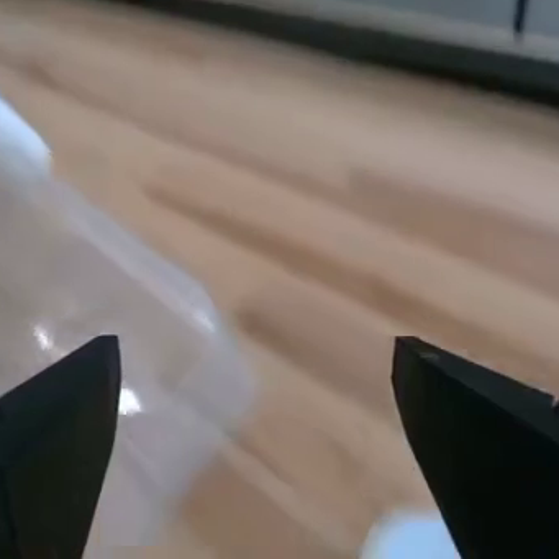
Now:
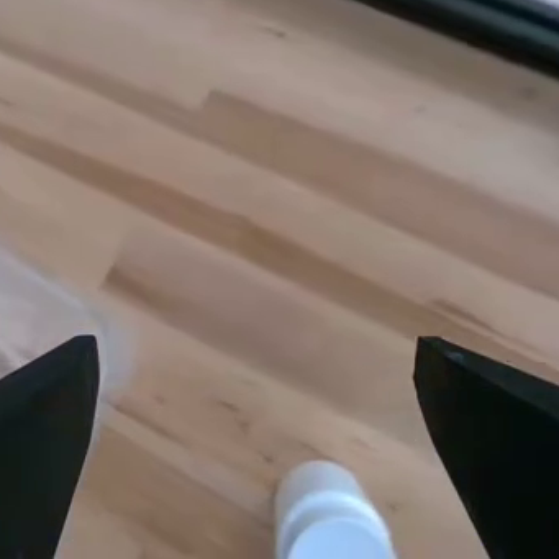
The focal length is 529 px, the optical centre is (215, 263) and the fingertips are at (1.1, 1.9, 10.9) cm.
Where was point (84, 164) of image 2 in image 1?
[239, 229]
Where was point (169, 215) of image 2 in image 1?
[309, 272]
